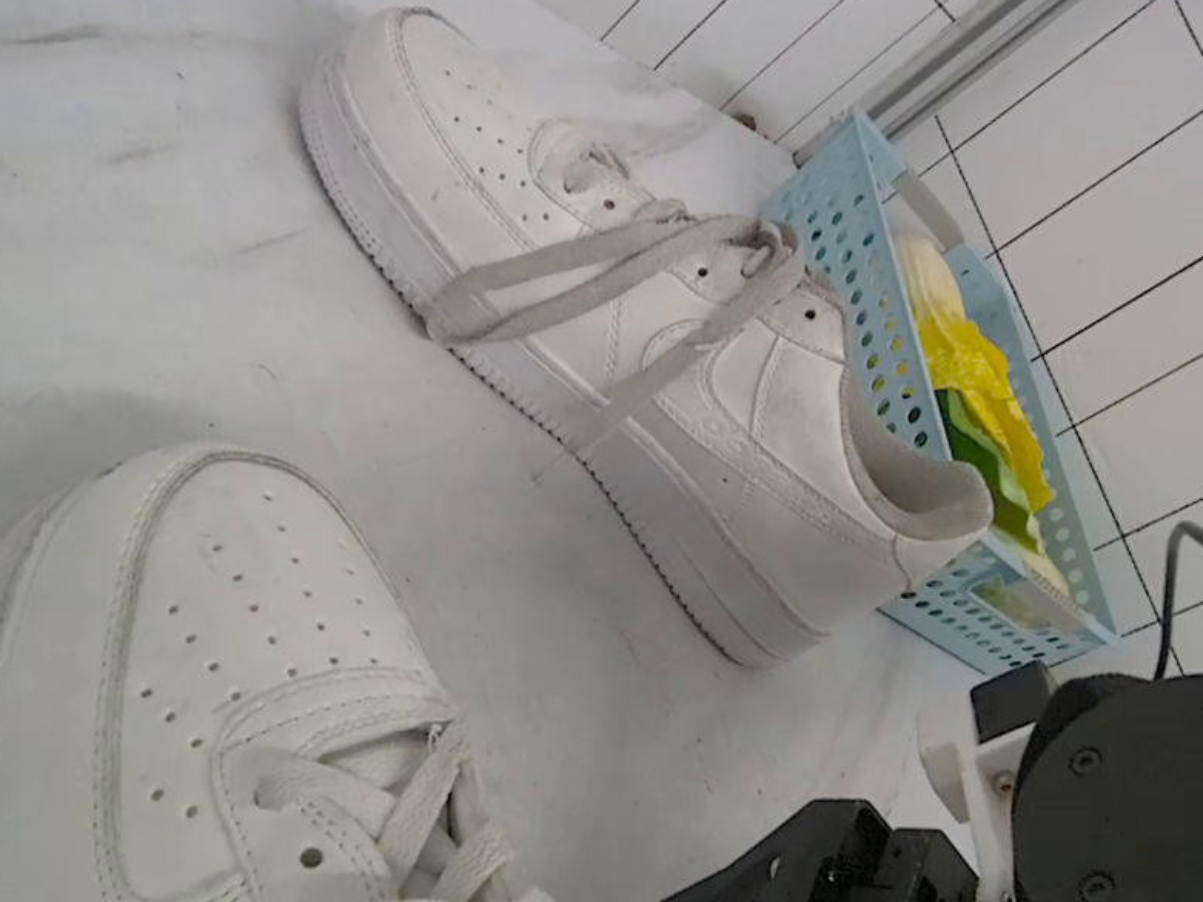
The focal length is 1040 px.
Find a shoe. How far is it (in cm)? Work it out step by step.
Pixel: (647, 322)
Endpoints: (370, 20), (897, 594)
Apparent size = √((897 - 370)² + (594 - 20)²) = 779 px
True size ≈ 25.9 cm
Distance from the camera = focal length × true size / apparent size = 1040 × 25.9 / 779 = 34.6 cm
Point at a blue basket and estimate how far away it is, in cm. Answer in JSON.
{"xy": [975, 610], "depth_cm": 55.2}
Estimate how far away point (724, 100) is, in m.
0.679
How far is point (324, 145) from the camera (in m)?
0.338
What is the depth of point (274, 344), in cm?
31.0
